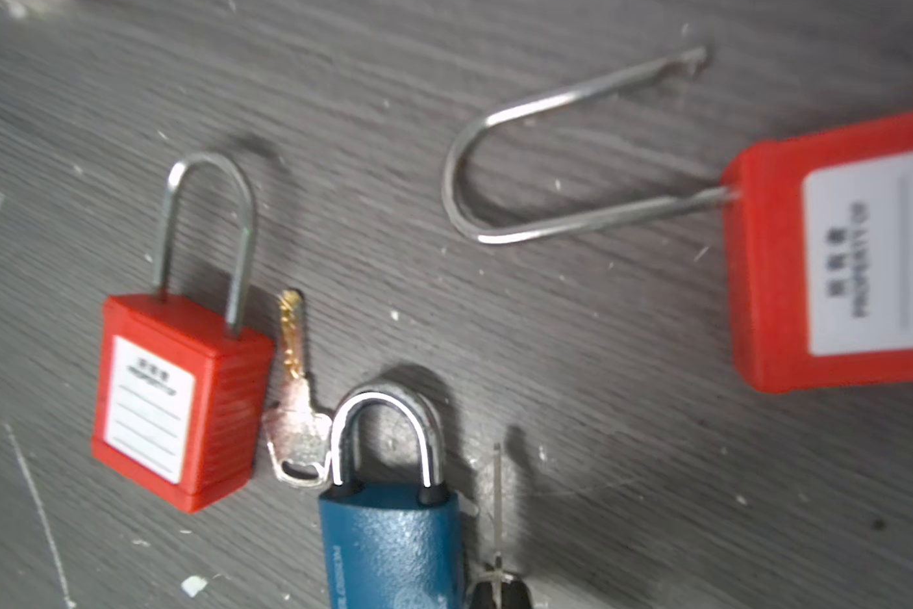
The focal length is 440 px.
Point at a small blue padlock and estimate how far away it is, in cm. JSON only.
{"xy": [391, 526], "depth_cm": 10.7}
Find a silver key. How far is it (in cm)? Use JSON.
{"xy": [295, 423], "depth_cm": 12.6}
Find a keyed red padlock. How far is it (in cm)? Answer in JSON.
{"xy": [187, 366], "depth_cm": 10.9}
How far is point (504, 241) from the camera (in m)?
0.10
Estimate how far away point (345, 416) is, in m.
0.11
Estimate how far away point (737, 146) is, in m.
0.09
